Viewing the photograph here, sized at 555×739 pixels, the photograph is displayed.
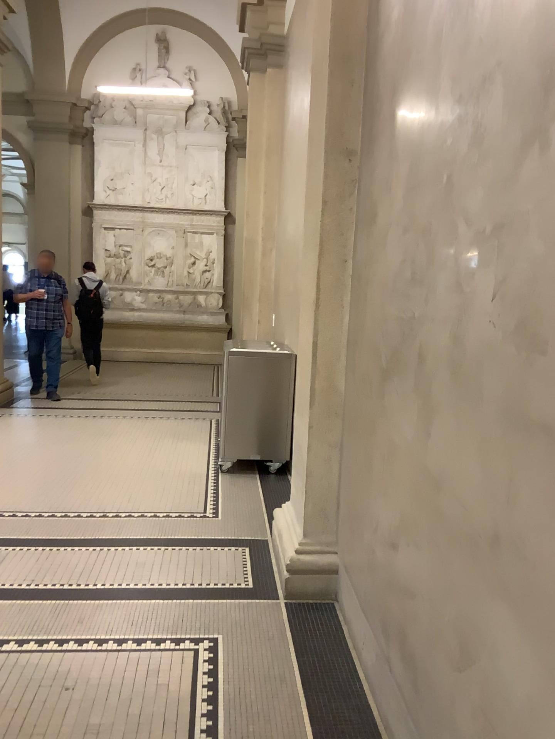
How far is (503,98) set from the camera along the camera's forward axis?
141cm

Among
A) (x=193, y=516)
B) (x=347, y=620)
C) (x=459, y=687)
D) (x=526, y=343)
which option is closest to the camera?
(x=526, y=343)

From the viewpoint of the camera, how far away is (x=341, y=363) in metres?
3.01

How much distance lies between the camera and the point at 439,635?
1.69 meters

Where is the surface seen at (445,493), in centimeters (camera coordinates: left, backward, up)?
(-46, -169, -35)

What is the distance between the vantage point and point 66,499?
4.14 m

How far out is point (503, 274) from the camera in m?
1.39

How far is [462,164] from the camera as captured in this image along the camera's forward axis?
64.6 inches

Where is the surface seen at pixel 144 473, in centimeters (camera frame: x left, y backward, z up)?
(102, -470, -81)

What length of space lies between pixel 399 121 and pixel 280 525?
2.17m

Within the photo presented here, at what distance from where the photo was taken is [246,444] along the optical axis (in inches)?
195

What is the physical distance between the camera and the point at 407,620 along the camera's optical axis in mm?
1954

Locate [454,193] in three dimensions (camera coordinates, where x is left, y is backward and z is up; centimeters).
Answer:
(-48, -170, 48)

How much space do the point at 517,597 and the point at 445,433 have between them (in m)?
0.53

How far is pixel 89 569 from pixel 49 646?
2.33ft

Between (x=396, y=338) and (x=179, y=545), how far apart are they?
2045 millimetres

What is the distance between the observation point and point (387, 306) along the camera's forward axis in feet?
7.61

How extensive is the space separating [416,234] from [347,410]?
4.00ft

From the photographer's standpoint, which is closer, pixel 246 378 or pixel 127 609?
pixel 127 609

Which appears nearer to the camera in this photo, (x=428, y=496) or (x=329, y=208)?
(x=428, y=496)

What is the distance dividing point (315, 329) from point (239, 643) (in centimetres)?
145

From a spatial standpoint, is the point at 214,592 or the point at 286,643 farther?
the point at 214,592

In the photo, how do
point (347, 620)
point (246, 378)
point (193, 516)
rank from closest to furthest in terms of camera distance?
1. point (347, 620)
2. point (193, 516)
3. point (246, 378)
